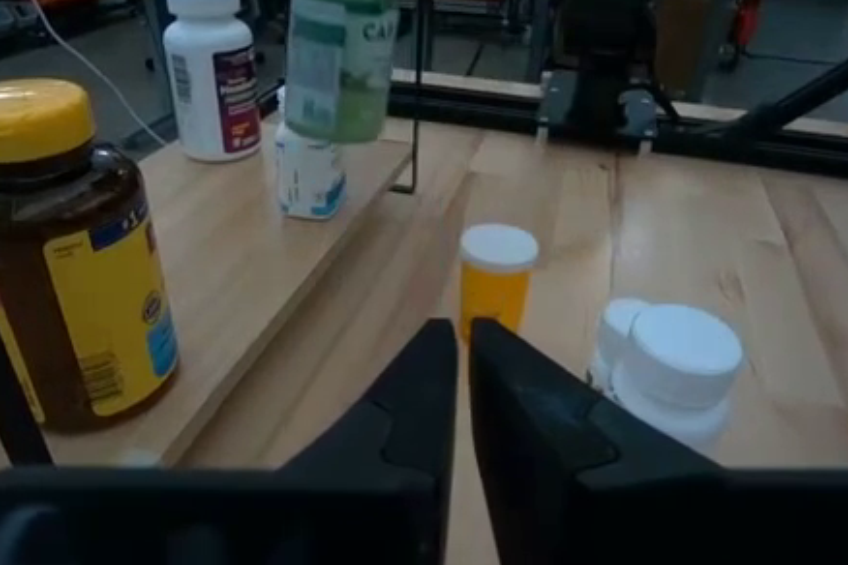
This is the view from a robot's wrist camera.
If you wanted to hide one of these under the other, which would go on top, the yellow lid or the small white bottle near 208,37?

The small white bottle.

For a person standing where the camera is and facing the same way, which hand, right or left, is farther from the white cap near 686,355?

Left.

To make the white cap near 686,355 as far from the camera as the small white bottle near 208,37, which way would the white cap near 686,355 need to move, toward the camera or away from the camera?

Away from the camera.

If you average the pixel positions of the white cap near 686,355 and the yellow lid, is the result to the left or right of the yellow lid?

Right.

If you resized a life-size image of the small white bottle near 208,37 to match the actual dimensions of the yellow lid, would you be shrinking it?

Yes.

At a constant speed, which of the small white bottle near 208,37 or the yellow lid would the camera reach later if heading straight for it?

The small white bottle.

